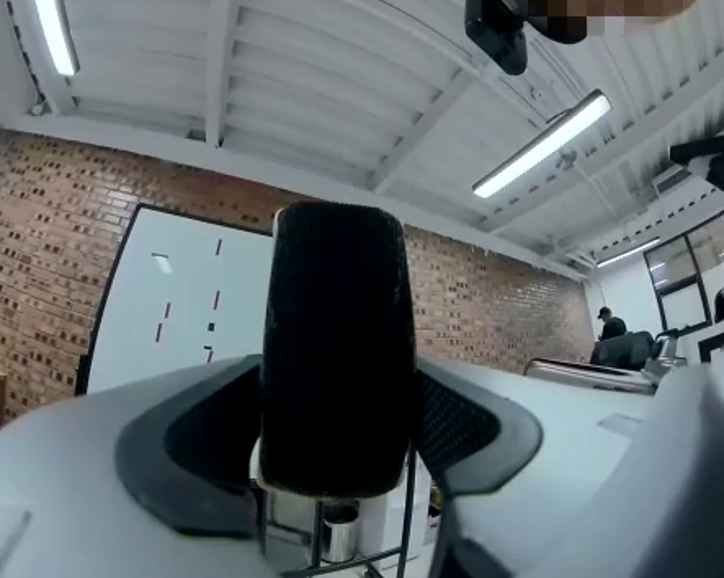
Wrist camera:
Operator: Ranking the point at (123,206) and the point at (448,155) by distance from the camera, which comes out farther?
Robot: the point at (448,155)
Operator: What distance separates the point at (164,301) from the camera?
Robot: 2.2 ft
Operator: I'd like the distance from the camera to the point at (466,97).
Robot: 4.1 ft
